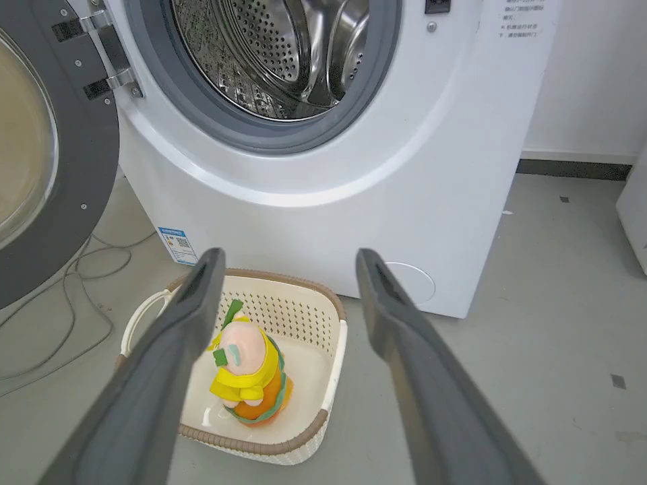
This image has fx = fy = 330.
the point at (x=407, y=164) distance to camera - 41 cm
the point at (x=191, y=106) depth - 46 cm
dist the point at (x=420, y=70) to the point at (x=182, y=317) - 37 cm
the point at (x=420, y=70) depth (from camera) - 36 cm
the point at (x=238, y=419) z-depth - 47 cm
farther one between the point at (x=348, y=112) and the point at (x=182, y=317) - the point at (x=348, y=112)
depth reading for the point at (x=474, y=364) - 55 cm
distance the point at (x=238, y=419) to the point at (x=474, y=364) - 38 cm
